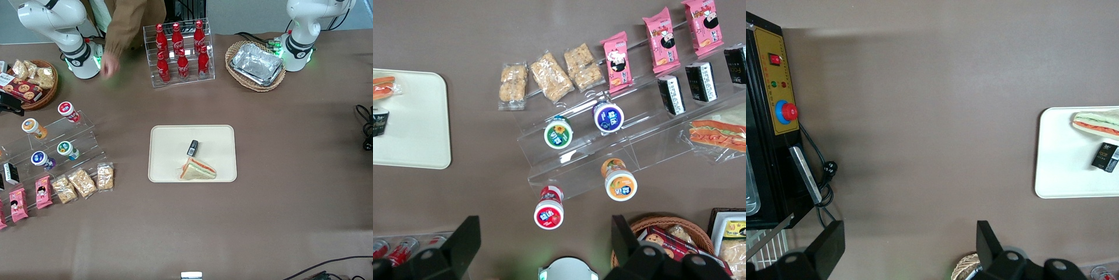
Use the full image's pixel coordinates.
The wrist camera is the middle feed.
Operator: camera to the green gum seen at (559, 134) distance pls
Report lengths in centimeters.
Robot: 43.6 cm
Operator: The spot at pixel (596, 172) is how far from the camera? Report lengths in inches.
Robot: 25.0 in
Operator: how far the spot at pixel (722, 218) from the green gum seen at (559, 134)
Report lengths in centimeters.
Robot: 55.0 cm
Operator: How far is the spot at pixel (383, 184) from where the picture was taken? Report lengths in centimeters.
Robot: 66.6 cm
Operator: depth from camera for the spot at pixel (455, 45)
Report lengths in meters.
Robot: 0.559 m
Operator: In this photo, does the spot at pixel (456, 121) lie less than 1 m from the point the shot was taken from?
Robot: Yep
